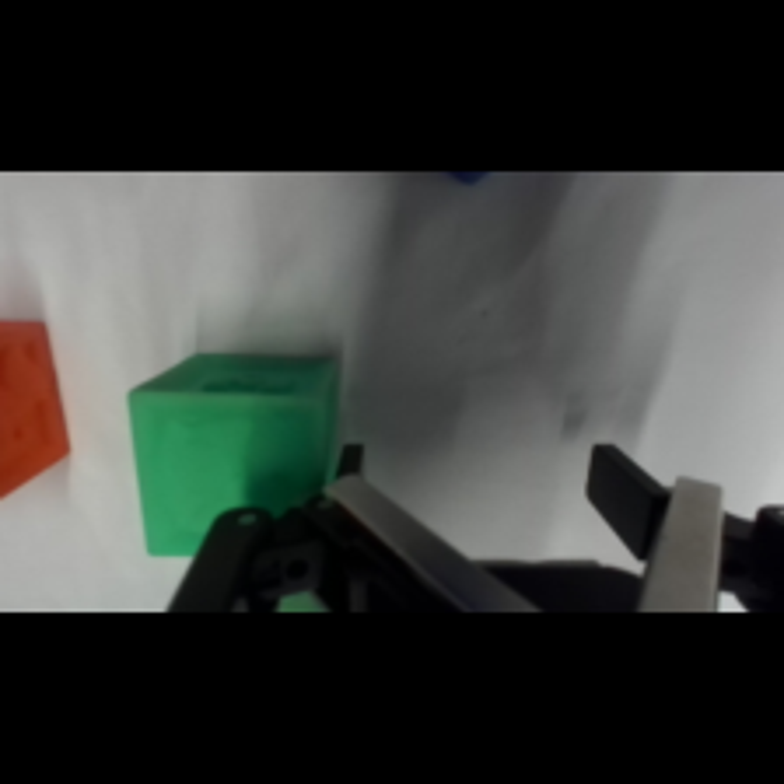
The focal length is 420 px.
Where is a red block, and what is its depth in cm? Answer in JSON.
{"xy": [33, 435], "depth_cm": 15.1}
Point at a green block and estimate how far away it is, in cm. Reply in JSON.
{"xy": [215, 435], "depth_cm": 11.7}
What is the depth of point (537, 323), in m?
0.171
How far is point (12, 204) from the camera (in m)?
0.145
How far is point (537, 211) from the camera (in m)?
0.160
